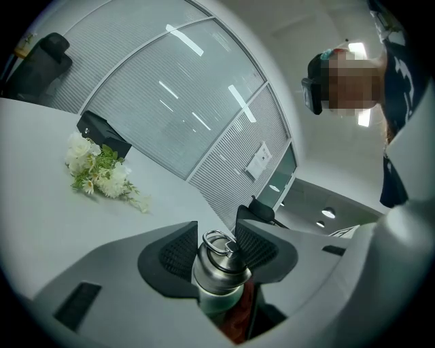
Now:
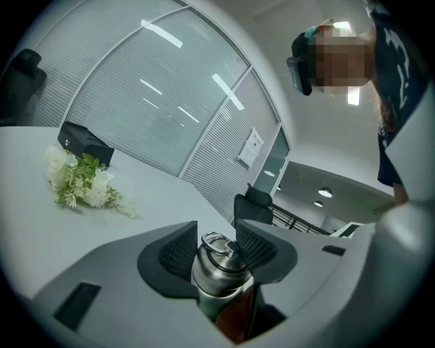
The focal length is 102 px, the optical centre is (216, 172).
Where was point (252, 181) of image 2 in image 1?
[256, 194]
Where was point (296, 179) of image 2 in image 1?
[301, 196]
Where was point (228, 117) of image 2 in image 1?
[239, 128]
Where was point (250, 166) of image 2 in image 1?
[256, 178]
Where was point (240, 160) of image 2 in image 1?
[247, 171]
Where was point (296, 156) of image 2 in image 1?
[303, 174]
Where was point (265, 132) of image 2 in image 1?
[274, 147]
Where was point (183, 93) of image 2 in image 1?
[201, 101]
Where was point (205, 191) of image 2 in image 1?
[210, 198]
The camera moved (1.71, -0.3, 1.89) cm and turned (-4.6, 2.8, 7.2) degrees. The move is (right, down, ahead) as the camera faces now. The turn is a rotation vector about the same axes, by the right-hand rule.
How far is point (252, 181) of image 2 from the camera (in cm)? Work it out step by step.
Match in image 1: (256, 194)
Lens distortion: small
Corrected for the turn = (256, 194) rotated by (4.6, -2.8, -7.2) degrees = (252, 181)
Disparity in x = 252 - 252 = 0 px, too small to triangulate
Depth by eye ≈ 152.8 cm
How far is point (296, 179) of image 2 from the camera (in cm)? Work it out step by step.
Match in image 1: (301, 196)
Lens distortion: too large to triangulate
Depth by eye ≈ 325.5 cm
